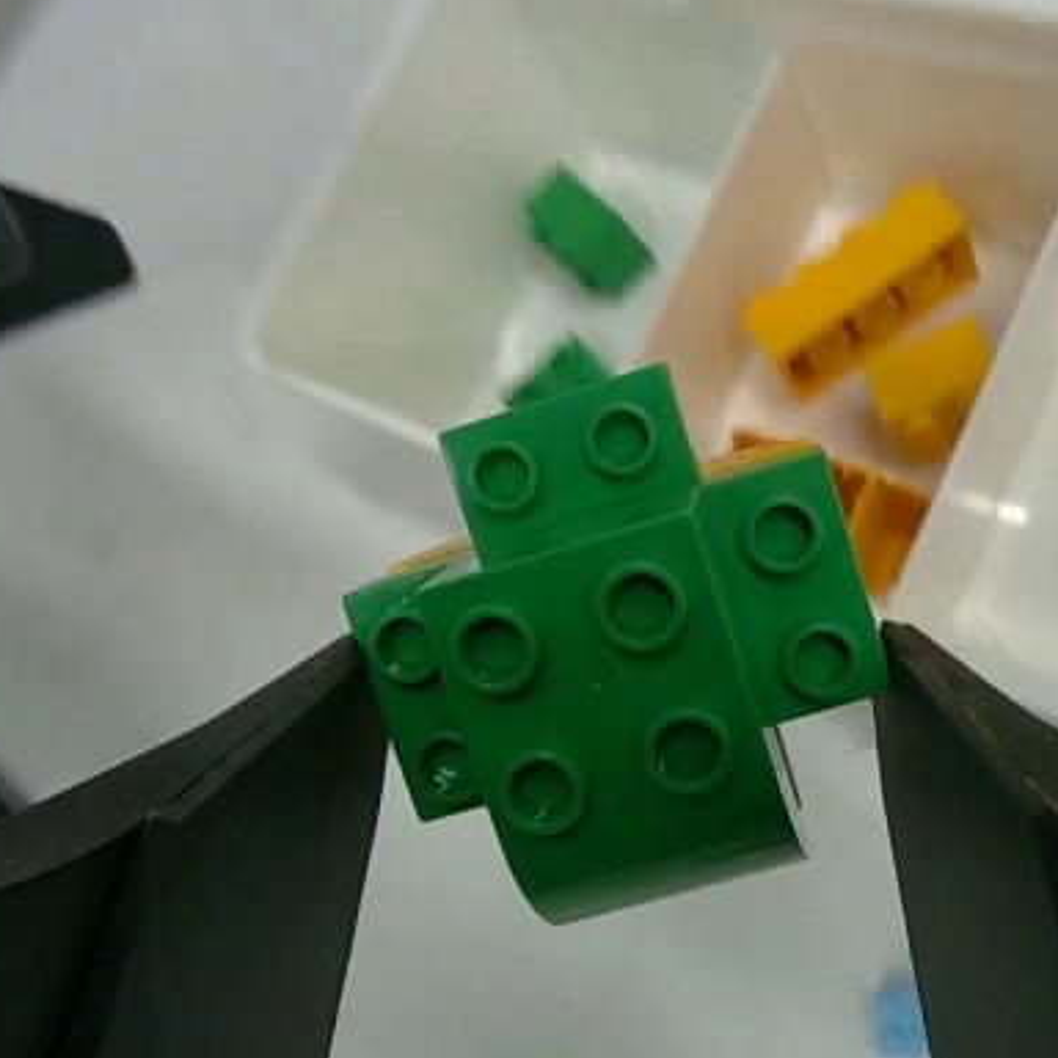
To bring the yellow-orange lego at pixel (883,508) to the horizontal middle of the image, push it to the left.
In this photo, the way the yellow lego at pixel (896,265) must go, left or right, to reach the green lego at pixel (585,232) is left.
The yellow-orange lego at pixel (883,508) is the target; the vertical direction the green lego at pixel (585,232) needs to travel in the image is down.
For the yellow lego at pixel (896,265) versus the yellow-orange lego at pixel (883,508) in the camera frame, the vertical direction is up.
